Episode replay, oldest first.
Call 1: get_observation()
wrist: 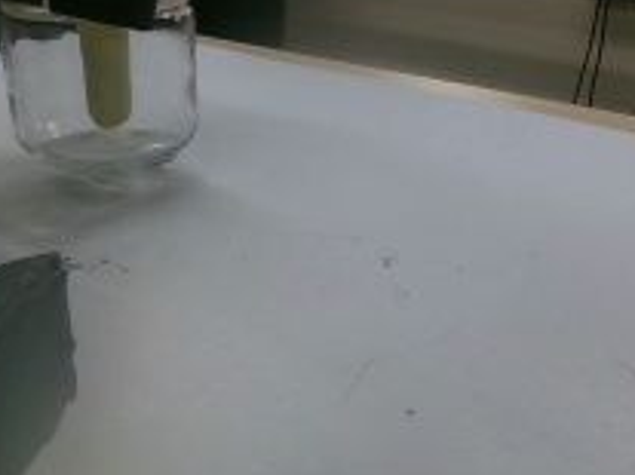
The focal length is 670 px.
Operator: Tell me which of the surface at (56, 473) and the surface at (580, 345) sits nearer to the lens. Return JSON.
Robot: {"answer": "surface at (56, 473)"}
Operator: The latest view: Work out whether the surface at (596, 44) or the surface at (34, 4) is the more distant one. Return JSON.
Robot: {"answer": "surface at (596, 44)"}
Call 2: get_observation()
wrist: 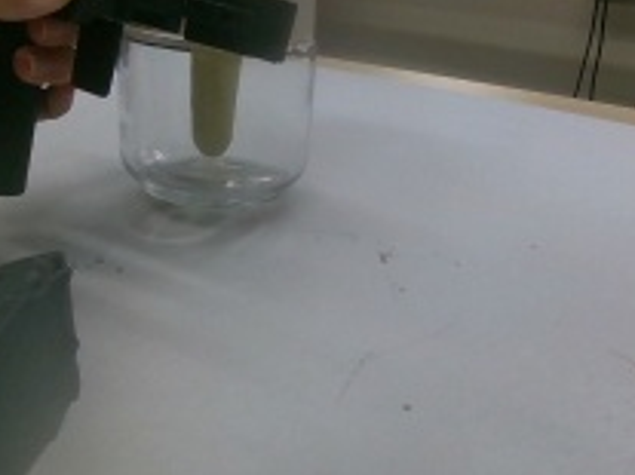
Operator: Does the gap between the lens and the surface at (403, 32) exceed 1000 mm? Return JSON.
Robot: {"answer": true}
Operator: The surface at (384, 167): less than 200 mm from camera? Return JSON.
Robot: {"answer": false}
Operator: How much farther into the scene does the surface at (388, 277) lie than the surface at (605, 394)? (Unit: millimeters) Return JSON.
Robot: {"answer_mm": 58}
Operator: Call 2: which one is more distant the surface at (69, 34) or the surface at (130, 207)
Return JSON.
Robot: {"answer": "surface at (130, 207)"}
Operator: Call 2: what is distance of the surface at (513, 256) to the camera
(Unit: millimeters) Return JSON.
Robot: {"answer_mm": 272}
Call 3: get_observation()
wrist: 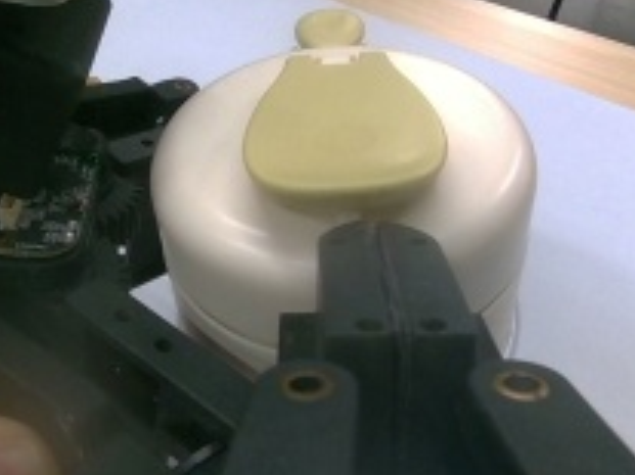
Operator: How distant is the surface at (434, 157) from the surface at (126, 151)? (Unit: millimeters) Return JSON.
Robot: {"answer_mm": 94}
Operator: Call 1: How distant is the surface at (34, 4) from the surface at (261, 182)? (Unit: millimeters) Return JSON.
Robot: {"answer_mm": 138}
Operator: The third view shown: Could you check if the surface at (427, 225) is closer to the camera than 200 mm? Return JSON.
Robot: {"answer": true}
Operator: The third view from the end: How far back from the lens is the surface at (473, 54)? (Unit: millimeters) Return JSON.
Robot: {"answer_mm": 1563}
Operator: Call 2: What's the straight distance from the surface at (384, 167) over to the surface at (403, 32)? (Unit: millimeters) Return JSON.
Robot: {"answer_mm": 1372}
